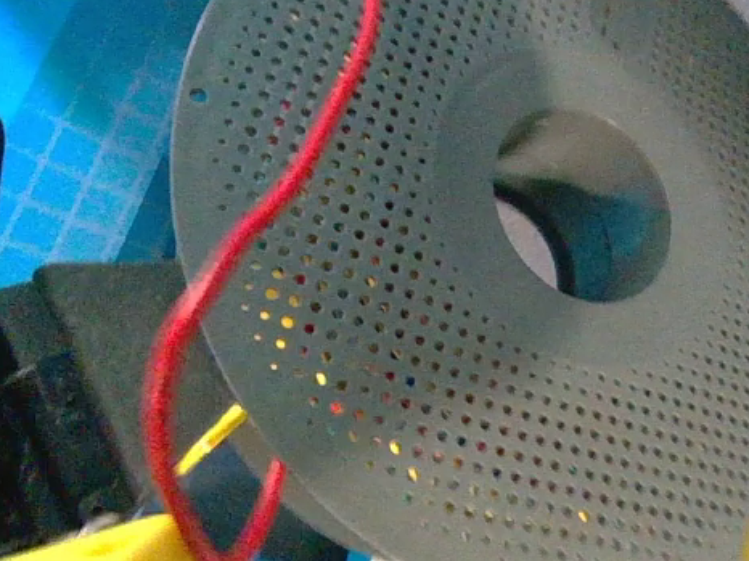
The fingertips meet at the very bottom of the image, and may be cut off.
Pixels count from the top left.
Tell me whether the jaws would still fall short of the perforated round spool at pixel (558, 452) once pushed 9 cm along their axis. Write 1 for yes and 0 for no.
0
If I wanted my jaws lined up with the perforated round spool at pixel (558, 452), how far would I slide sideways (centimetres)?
Around 2.0 cm right.
